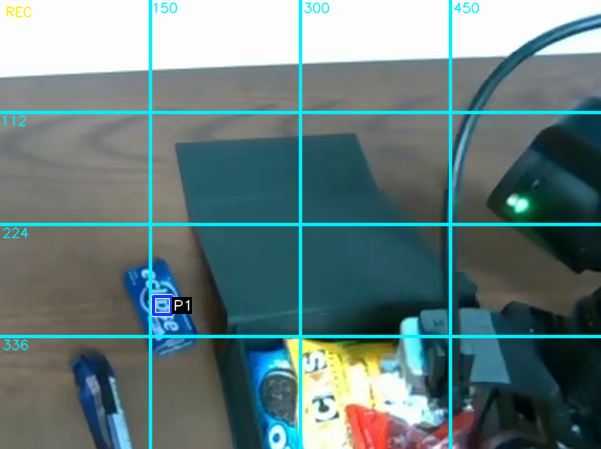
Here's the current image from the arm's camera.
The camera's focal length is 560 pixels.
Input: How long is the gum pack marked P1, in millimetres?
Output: 80 mm
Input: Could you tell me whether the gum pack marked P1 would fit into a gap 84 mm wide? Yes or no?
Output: yes
